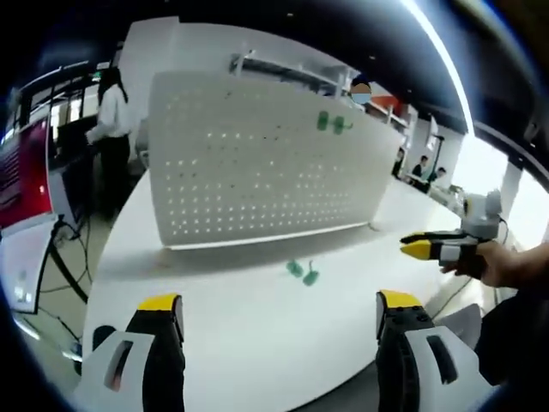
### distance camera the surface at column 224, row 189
14 inches

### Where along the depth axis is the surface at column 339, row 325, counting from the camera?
11 inches

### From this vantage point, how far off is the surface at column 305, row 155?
15 inches

